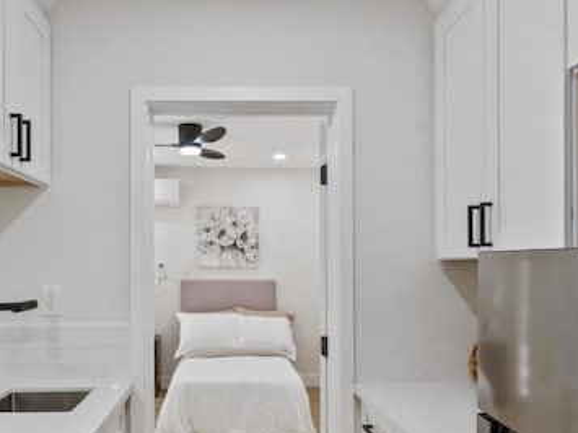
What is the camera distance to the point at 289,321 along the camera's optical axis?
575 centimetres

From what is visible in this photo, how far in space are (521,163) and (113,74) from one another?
152cm

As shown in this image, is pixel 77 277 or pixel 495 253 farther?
pixel 77 277

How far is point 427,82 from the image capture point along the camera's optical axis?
8.33ft

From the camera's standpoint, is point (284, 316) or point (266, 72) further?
point (284, 316)

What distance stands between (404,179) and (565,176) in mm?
960

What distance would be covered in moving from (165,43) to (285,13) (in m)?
0.48

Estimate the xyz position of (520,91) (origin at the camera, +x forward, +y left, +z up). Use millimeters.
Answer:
(1808, -637, 341)

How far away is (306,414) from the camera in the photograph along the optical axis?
4171 mm

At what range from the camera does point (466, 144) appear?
86.1 inches

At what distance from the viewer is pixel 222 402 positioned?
4.13 meters

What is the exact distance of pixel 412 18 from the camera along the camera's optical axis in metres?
2.55

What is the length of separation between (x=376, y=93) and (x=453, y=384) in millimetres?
1175

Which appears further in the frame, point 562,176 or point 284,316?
point 284,316

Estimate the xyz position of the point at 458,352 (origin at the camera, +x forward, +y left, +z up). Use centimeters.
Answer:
(247, -67, -54)

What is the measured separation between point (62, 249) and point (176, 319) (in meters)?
4.04

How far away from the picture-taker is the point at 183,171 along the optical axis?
20.9ft

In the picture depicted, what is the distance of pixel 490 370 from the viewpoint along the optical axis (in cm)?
135

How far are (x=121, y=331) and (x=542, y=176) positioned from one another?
5.08 ft

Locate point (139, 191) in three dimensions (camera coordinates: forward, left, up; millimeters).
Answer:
(2342, 580, 97)

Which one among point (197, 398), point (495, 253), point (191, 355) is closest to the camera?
point (495, 253)

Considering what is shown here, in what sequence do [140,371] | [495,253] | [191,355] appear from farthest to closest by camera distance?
[191,355]
[140,371]
[495,253]

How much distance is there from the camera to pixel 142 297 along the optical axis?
2309 mm
